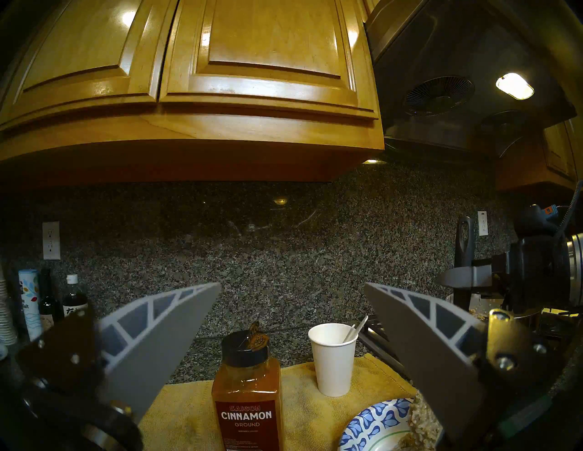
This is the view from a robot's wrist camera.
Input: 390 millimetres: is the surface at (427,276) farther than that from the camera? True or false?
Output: true
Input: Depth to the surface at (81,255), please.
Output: 53.0 centimetres
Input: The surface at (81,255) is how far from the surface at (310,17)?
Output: 83.6 centimetres
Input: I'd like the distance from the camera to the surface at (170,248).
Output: 59.4 centimetres
